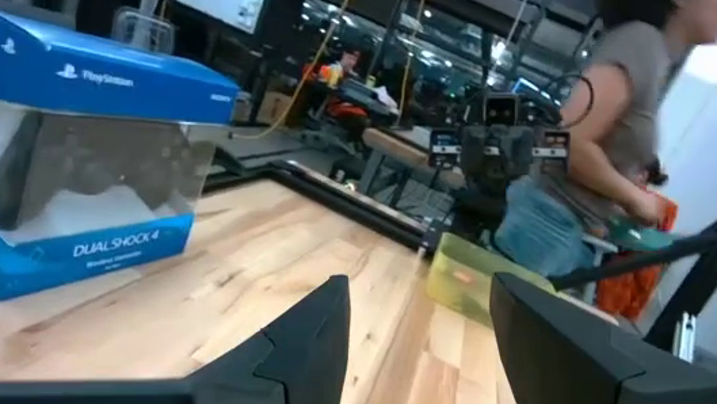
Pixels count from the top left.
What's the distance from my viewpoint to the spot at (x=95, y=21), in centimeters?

337.5cm or so.

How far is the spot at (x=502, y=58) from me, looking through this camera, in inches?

Maybe 169.5in.

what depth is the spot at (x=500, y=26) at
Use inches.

168.6in, roughly.

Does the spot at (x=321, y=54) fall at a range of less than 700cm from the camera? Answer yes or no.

yes

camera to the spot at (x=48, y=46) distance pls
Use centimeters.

About 26.2cm from the camera.

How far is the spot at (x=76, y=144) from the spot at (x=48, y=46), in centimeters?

That's roughly 7.2cm.

